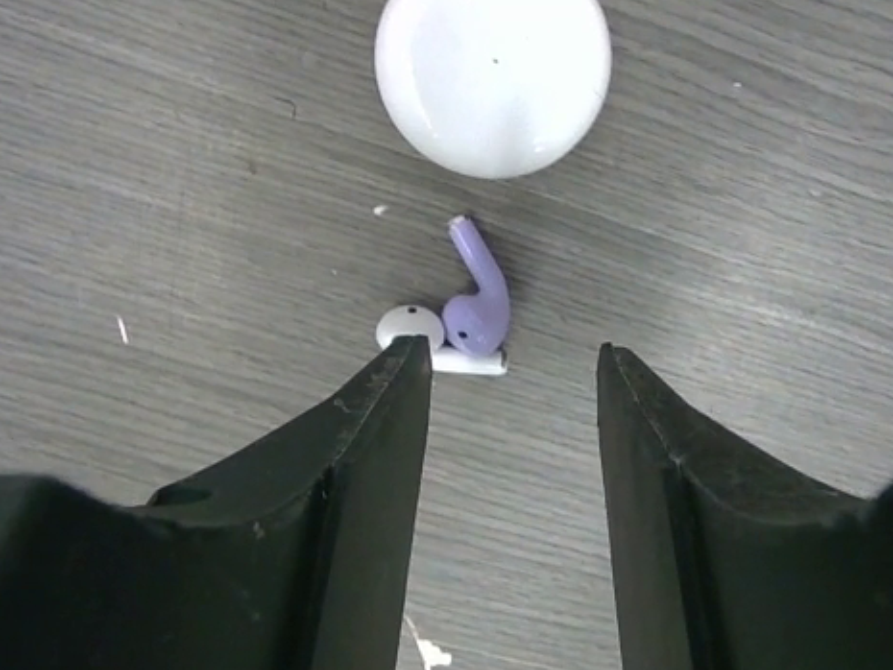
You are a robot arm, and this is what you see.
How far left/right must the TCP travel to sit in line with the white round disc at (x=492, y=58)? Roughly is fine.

4 millimetres to the left to line up with the white round disc at (x=492, y=58).

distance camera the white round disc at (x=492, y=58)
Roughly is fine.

Close to 152 millimetres.

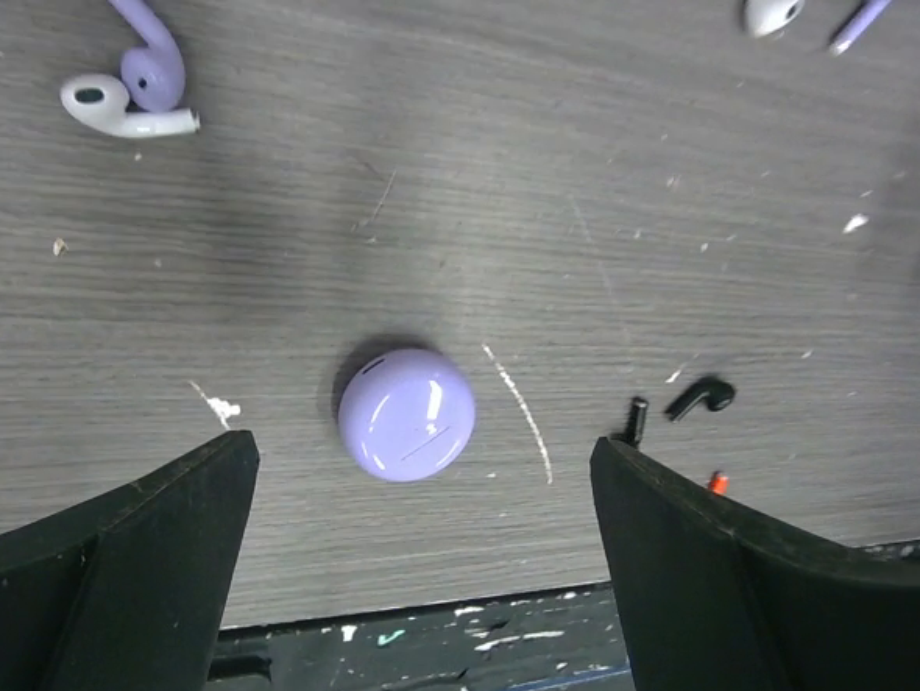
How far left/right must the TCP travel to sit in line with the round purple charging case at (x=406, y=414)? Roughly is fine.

6 millimetres to the left to line up with the round purple charging case.

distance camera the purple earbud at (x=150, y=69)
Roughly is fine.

Close to 154 millimetres.

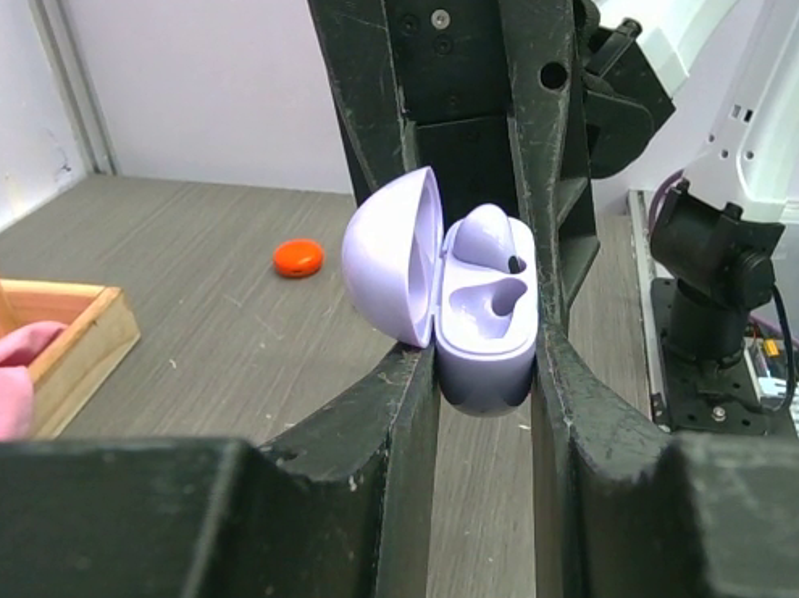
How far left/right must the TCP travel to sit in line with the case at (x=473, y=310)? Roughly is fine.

1 millimetre to the left to line up with the case at (x=473, y=310).

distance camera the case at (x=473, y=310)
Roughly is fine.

Close to 129 millimetres.

